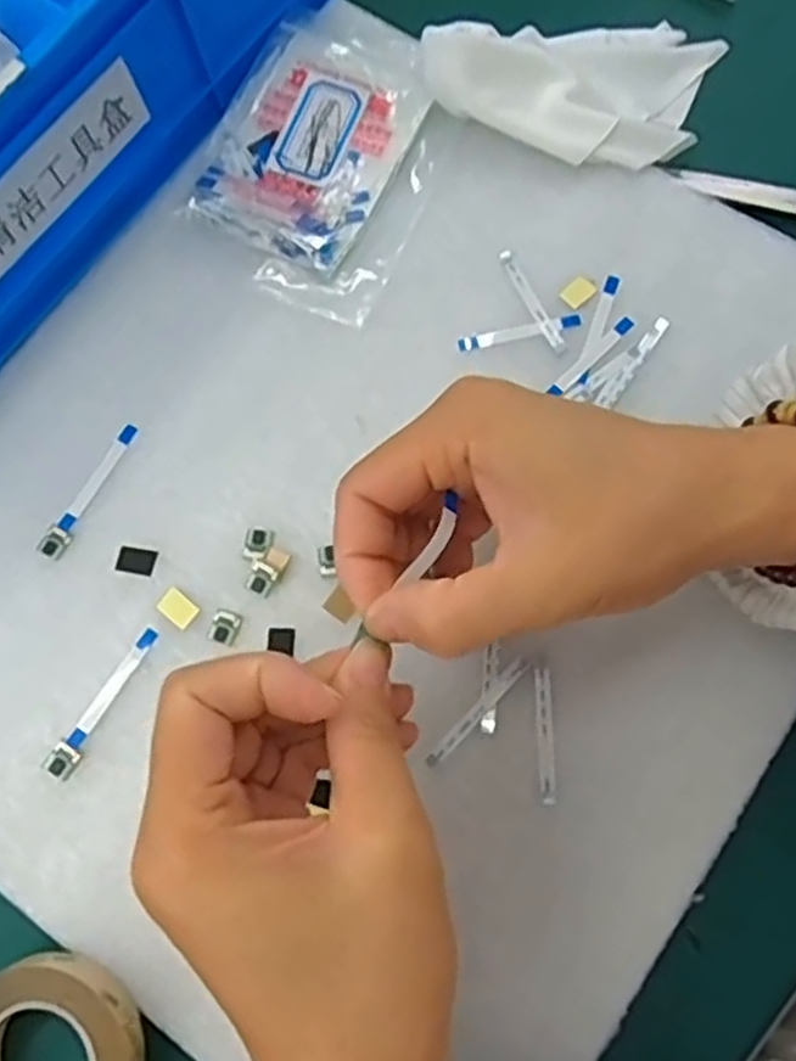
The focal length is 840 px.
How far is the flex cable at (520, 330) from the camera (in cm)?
34.1
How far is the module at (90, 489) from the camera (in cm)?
32.8
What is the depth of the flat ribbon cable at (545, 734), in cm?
29.6
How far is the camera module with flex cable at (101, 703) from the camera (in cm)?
30.5
